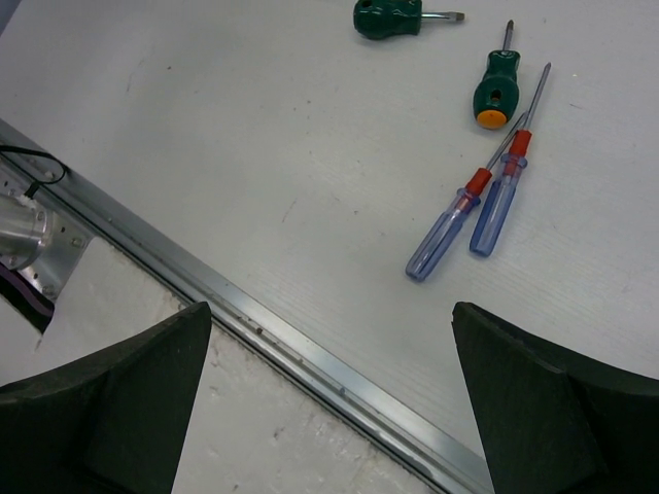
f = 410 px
### Is the strip of image to the left of the thin shaft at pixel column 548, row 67 narrower than the strip to its right?
A: no B: yes
A

### If the green screwdriver at pixel column 381, row 20 were nudged slightly to the right from the camera's view, would the green screwdriver at pixel column 381, row 20 and the thin shaft end up closer together or further apart?
A: further apart B: closer together
B

### With the gripper at the image centre, which of its sides is more likely to bump the flat-blade screwdriver at pixel column 501, row 190, left or right?
A: left B: right
B

### Along the image's horizontal, which way should someone push the green screwdriver at pixel column 381, row 20 to move it toward the flat-blade screwdriver at pixel column 501, row 190, right or left?
A: right B: left
A

